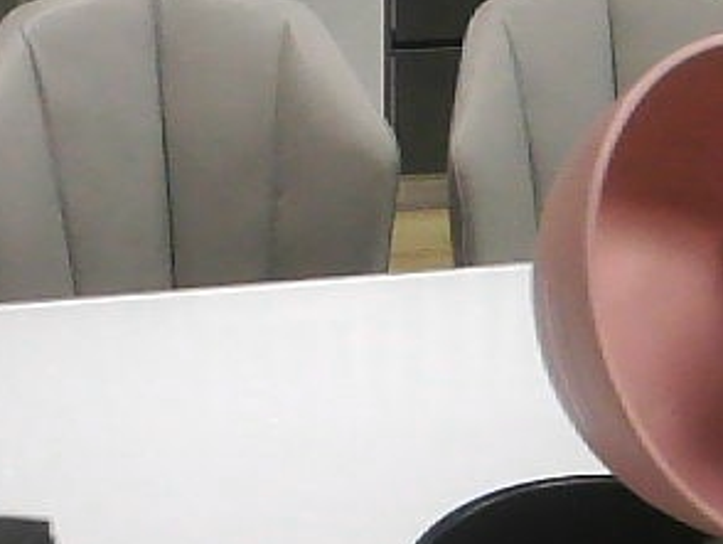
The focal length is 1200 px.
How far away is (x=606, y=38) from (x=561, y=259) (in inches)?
46.84

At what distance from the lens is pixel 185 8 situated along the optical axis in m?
1.383

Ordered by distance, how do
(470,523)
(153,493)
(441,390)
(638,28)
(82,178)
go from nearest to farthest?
(470,523)
(153,493)
(441,390)
(82,178)
(638,28)

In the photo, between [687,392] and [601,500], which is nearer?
[687,392]

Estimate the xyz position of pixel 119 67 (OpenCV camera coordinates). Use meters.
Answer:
(-0.267, -0.225, 1.349)

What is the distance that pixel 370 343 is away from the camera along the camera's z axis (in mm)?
835

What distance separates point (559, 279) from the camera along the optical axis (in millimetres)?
299

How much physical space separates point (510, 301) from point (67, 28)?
2.204 feet

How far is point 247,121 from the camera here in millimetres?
1355

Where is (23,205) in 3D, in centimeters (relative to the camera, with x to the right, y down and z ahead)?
(-35.4, -6.9, 127.6)

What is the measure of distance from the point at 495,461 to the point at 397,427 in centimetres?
7.1

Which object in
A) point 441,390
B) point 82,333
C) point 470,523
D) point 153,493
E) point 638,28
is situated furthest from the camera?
point 638,28

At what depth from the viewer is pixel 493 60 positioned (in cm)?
135.1

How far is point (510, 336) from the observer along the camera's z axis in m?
0.841

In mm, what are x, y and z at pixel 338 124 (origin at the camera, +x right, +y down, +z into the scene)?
(-25, -159, 1312)

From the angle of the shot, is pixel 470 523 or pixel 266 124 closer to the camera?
pixel 470 523

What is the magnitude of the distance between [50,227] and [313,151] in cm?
29.5

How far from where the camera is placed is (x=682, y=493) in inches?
11.35

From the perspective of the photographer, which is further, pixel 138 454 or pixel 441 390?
pixel 441 390

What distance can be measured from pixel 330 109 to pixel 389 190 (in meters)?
0.110

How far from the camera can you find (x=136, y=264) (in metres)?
1.379

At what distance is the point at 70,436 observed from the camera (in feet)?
2.328

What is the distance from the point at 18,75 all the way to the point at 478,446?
2.591ft
